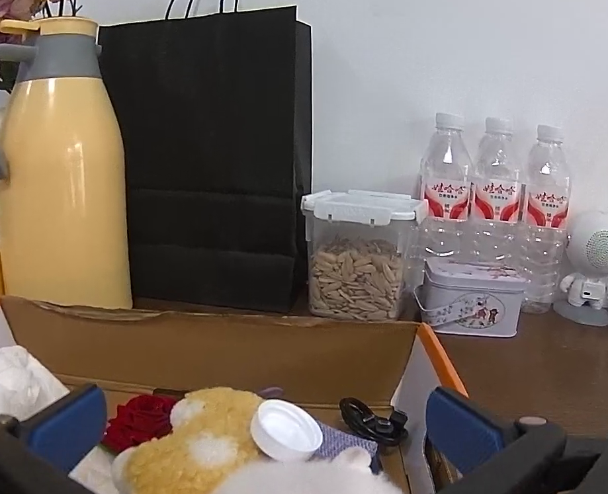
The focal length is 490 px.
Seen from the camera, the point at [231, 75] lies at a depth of 50 centimetres.
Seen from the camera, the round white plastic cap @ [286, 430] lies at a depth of 19 centimetres.
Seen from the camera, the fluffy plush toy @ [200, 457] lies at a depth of 17 centimetres.
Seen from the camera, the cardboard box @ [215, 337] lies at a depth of 33 centimetres.
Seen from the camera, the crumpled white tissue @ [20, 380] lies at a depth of 22 centimetres.
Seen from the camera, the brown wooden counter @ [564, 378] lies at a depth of 40 centimetres.
